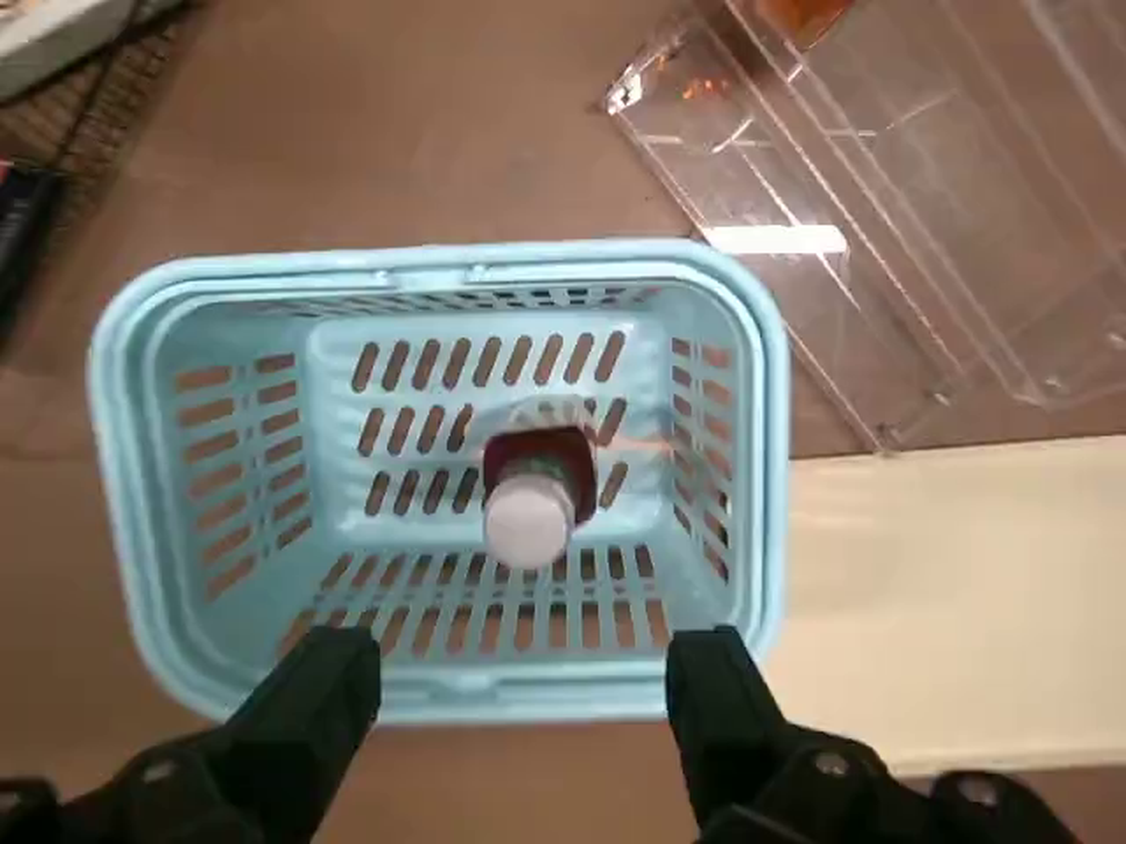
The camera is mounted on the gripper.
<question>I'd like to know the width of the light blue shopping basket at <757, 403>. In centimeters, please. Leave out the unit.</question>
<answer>32.1</answer>
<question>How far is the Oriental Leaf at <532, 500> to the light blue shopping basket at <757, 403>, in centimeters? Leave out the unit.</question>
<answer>11.3</answer>
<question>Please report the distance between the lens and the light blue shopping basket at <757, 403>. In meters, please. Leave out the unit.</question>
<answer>0.314</answer>
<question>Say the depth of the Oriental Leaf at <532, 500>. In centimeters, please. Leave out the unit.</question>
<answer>29.7</answer>
